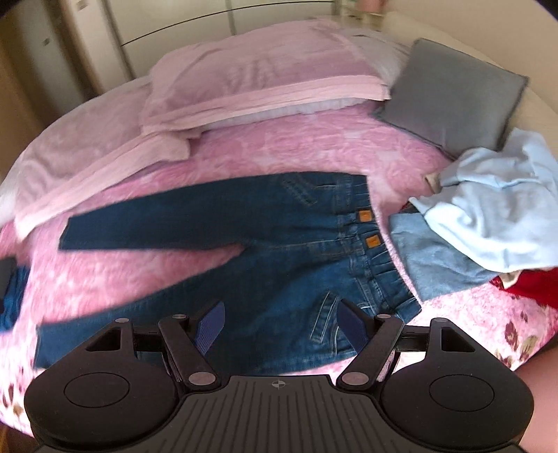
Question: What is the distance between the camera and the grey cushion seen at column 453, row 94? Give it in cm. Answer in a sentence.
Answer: The picture puts the grey cushion seen at column 453, row 94 at a depth of 53 centimeters.

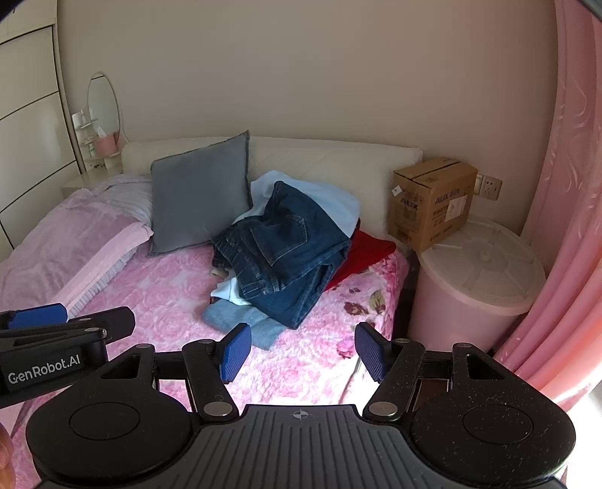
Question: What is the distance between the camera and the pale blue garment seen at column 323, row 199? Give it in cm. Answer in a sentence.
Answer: The picture puts the pale blue garment seen at column 323, row 199 at a depth of 74 centimeters.

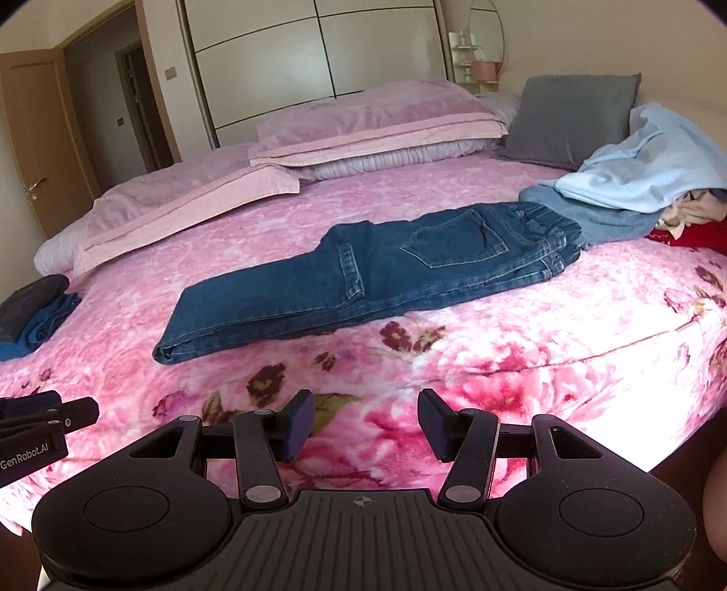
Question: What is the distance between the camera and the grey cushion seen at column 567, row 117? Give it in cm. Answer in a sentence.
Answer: The picture puts the grey cushion seen at column 567, row 117 at a depth of 67 centimeters.

